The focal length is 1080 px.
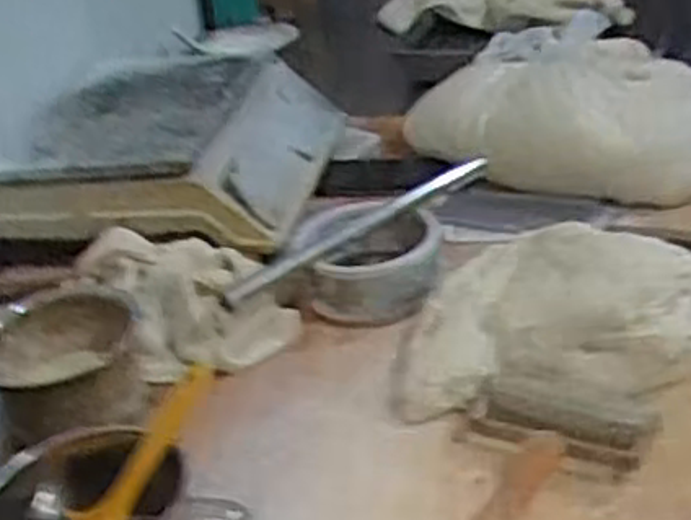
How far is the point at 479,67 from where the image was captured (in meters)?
1.153

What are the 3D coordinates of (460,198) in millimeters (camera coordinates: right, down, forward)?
(111, -60, 1046)

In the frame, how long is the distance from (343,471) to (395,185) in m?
0.411

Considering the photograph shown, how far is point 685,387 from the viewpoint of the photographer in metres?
0.815

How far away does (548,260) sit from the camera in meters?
0.853

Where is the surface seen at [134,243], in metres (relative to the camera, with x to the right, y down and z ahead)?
(-0.183, -0.014, 0.937)

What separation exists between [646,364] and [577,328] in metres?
0.059

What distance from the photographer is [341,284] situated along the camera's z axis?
0.917m

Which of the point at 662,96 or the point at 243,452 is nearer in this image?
the point at 243,452

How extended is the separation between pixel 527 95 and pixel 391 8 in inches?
18.50

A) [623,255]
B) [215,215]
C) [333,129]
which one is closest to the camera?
[623,255]

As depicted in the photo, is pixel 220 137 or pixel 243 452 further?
pixel 220 137

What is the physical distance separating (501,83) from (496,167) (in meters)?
0.105

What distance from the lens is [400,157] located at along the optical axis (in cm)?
114.3

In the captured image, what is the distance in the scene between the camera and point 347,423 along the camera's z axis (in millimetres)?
828

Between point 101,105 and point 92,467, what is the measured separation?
49.2 cm

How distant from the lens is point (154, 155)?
3.291ft

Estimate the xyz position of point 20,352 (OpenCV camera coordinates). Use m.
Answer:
(-0.270, 0.077, 0.901)

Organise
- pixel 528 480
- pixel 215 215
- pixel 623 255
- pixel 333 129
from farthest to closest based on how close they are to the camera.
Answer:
pixel 333 129 > pixel 215 215 > pixel 623 255 > pixel 528 480

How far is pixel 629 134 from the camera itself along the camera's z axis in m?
1.056

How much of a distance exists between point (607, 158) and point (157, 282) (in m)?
0.454

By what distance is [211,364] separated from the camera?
889 mm

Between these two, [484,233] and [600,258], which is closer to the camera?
[600,258]
